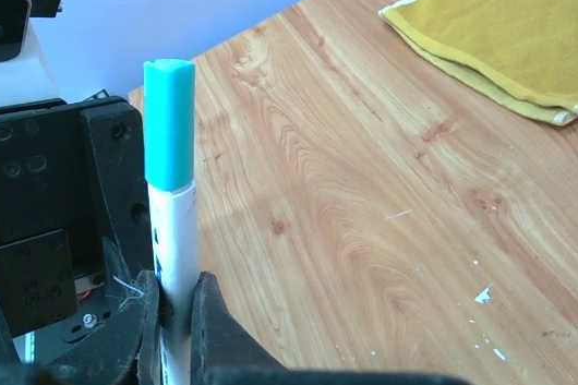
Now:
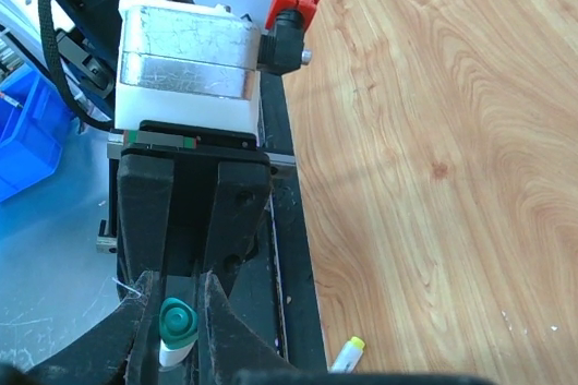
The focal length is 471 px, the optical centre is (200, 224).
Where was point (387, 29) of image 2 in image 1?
[227, 106]
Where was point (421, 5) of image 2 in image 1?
[252, 86]
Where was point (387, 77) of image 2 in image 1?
[230, 148]
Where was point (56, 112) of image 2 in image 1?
out of view
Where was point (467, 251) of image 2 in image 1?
[305, 296]
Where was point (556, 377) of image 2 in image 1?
out of view
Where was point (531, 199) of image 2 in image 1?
[347, 247]
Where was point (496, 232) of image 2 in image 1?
[325, 277]
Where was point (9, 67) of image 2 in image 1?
out of view
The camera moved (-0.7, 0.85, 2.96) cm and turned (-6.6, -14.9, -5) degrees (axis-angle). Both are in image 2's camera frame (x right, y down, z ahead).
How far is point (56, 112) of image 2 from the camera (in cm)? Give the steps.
Same point in image 1: out of view, so can't triangulate
Depth ≈ 75.5 cm
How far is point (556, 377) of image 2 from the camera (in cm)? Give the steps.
Same point in image 1: out of view, so can't triangulate
Depth ≈ 26.0 cm
